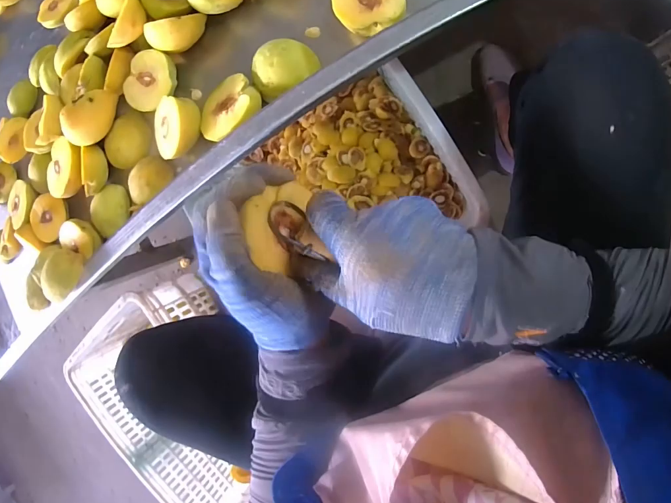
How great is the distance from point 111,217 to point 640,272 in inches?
20.29

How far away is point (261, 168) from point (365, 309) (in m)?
0.118

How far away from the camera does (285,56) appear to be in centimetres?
33.1

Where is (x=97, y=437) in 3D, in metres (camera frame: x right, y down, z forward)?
(-0.834, 0.642, 1.125)

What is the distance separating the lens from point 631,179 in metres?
0.228

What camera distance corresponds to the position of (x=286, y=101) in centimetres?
32.0

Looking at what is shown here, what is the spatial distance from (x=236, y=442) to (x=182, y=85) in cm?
39.8

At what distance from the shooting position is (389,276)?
231 millimetres

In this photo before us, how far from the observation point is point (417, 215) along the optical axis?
0.255 metres

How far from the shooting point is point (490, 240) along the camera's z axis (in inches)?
9.63

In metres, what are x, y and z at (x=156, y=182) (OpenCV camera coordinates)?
(-0.191, -0.074, 0.398)

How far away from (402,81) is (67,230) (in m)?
0.448

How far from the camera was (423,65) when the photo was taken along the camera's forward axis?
688mm

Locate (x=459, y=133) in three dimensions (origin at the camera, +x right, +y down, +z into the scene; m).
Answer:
(0.229, -0.221, 0.706)

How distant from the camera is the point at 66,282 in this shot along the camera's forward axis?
15.18 inches

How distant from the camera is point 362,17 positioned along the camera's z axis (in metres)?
0.303
